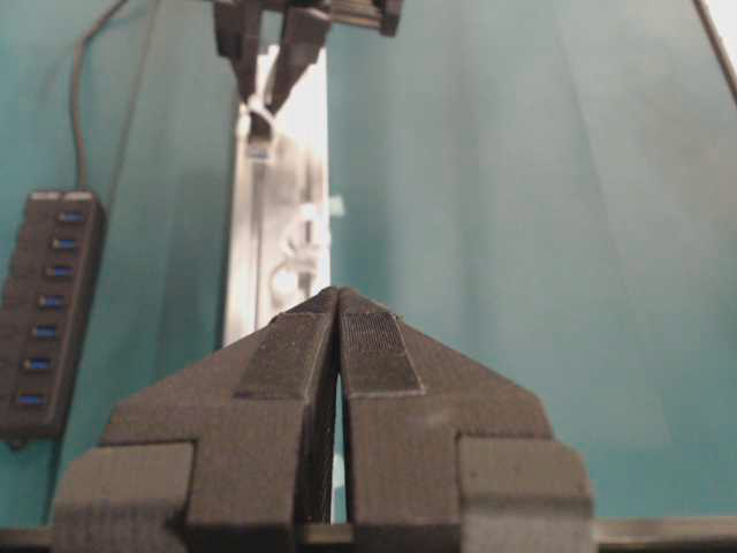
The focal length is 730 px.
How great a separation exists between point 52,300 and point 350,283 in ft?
0.58

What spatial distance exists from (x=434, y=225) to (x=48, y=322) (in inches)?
9.69

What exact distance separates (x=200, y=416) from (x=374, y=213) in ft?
1.36

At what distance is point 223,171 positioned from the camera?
510 mm

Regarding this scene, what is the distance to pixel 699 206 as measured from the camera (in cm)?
50.6

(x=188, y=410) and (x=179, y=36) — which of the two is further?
(x=179, y=36)

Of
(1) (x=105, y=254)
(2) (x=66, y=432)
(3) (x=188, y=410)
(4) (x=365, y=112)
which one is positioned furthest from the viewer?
(4) (x=365, y=112)

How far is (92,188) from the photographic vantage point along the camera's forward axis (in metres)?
0.50

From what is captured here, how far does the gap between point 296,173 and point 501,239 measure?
14.3cm

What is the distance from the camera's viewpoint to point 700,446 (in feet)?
1.33

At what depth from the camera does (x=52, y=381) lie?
0.40 m

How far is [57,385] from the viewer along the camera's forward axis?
1.307 ft

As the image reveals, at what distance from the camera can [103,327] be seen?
0.43m

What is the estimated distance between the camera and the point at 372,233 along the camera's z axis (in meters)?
0.48

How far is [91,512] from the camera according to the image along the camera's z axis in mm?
69

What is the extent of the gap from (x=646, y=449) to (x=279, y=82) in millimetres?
296

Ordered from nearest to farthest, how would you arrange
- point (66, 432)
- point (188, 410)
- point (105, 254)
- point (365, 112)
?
1. point (188, 410)
2. point (66, 432)
3. point (105, 254)
4. point (365, 112)

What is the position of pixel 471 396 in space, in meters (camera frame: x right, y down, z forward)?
(0.014, 0.014, 0.085)

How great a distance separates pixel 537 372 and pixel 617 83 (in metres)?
0.28

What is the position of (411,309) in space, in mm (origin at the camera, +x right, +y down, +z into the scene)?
(35, 23, 450)

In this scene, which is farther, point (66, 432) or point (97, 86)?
point (97, 86)

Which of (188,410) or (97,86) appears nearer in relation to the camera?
(188,410)

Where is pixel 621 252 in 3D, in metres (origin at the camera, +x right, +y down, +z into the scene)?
(0.175, -0.013, 0.480)
